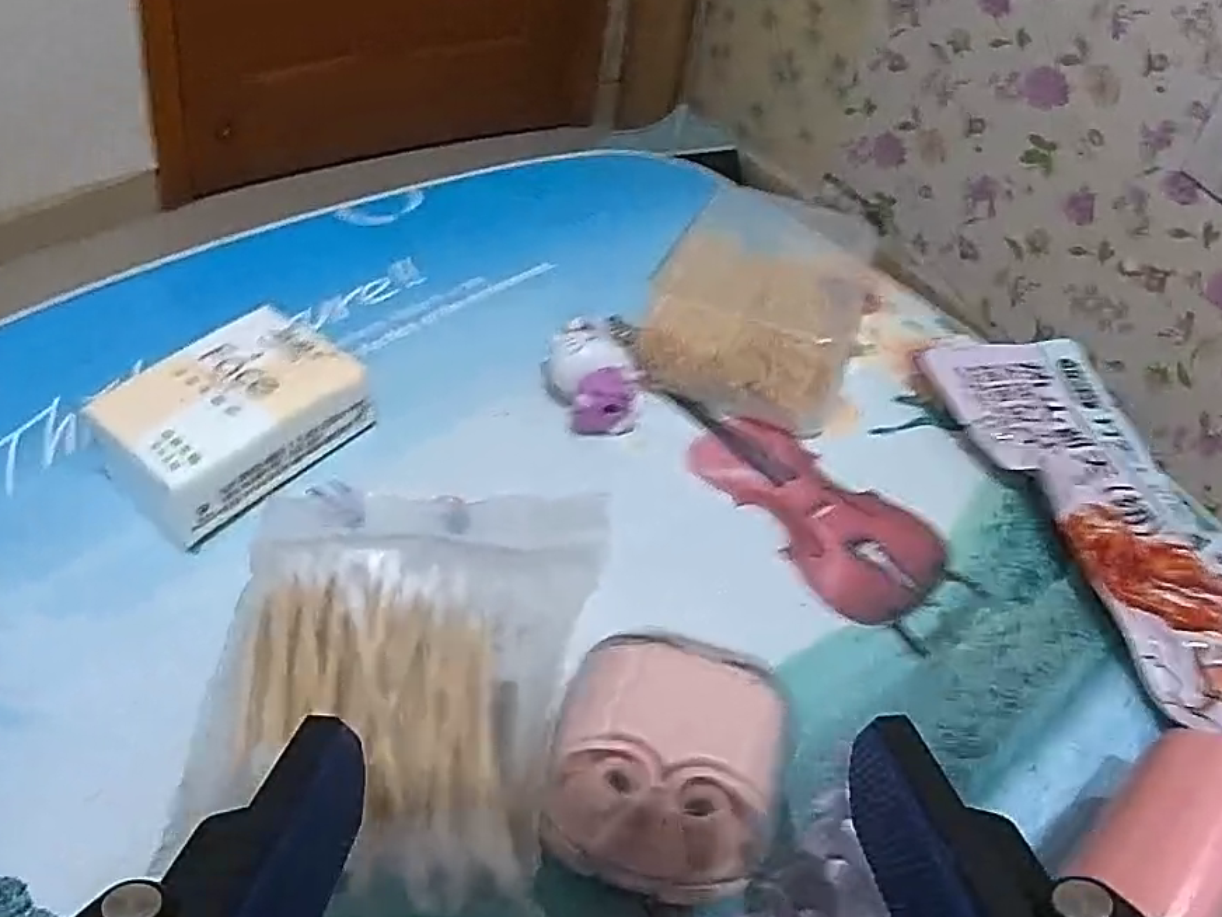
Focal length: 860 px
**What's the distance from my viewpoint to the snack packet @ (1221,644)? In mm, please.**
Roughly 187 mm

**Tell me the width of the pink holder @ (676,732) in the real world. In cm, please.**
Roughly 4.0 cm

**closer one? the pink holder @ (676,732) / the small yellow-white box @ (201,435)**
The pink holder

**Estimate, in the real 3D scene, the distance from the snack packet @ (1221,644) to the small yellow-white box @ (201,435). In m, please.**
Roughly 0.266 m

